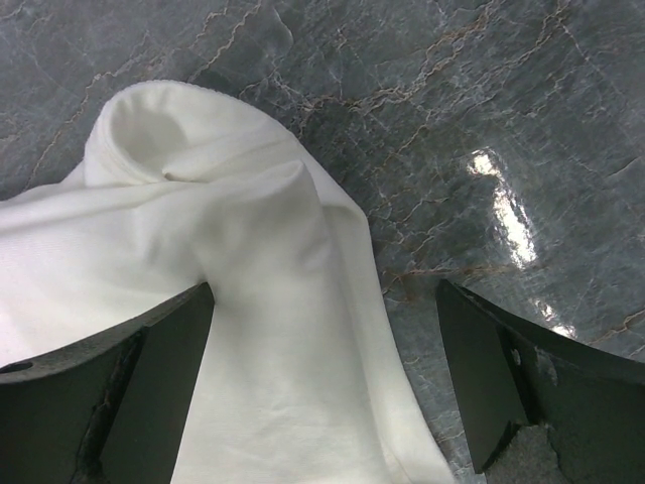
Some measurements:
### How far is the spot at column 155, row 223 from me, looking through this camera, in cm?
14.2 cm

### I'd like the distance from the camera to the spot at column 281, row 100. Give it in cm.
14.5 cm

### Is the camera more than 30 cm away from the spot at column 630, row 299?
nope

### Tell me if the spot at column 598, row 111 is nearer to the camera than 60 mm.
nope

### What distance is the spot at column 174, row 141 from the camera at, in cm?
14.2 cm

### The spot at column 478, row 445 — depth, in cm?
11.0 cm

